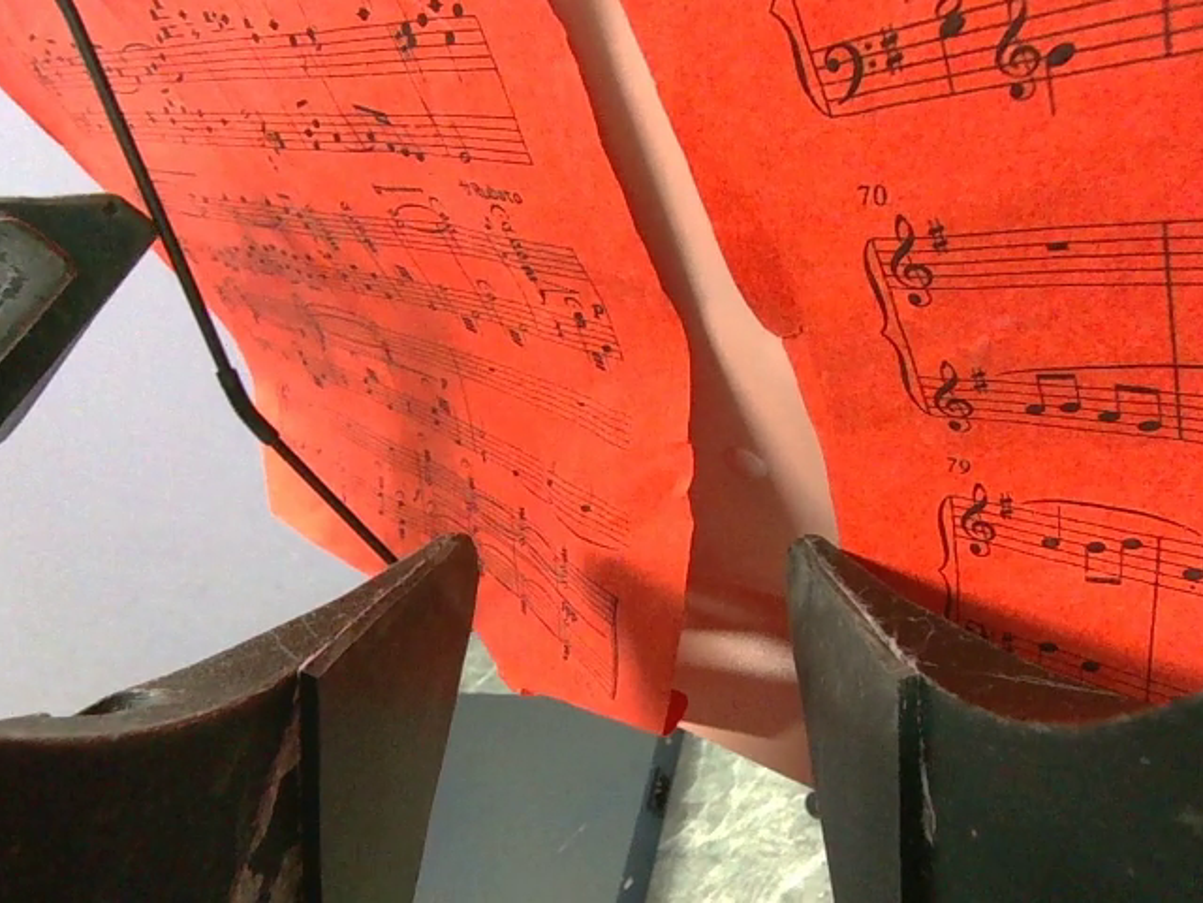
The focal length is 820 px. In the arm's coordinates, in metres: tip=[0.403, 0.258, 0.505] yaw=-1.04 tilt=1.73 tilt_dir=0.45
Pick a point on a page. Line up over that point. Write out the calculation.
Page: pixel (367, 136)
Spot straight below the gripper: (655, 584)
Error right in the image ≈ -0.013 m
Error up in the image ≈ 0.038 m
Image right, in the arm's axes = (cos(yaw), sin(yaw)) = (cos(-1.04), sin(-1.04)) = (0.506, -0.862)
Image up, in the arm's axes = (-sin(yaw), cos(yaw)) = (0.862, 0.506)
Move = error right × image right + error up × image up = -0.013 × (0.506, -0.862) + 0.038 × (0.862, 0.506) = (0.026, 0.030) m
New position = tip + move = (0.403, 0.258) + (0.026, 0.030) = (0.429, 0.288) m
Distance to move = √(0.026² + 0.030²) = 0.040 m
Lined up already (within 0.02 m)? 0.040 ≥ 0.02, so no
